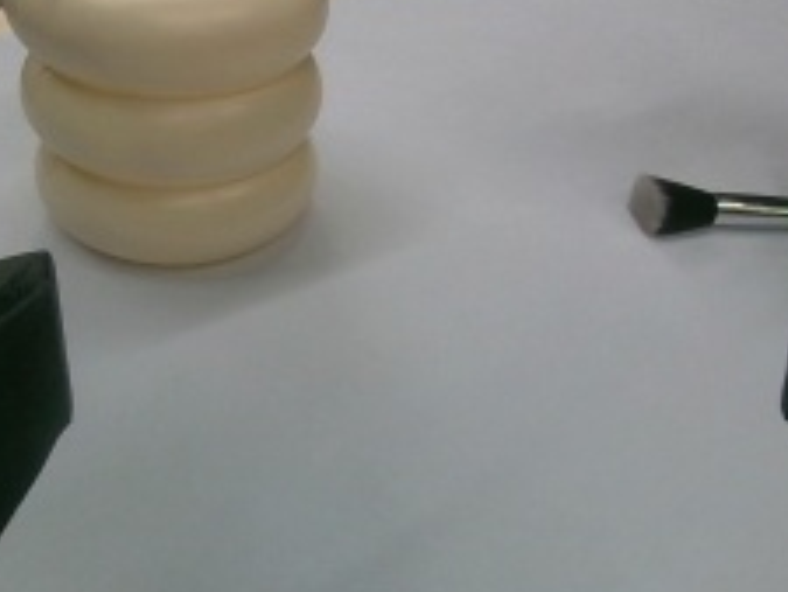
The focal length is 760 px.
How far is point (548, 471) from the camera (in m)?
0.210
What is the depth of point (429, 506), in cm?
19.8
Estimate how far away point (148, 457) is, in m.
0.203
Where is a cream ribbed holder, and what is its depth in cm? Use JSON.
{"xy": [166, 75], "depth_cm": 21.9}
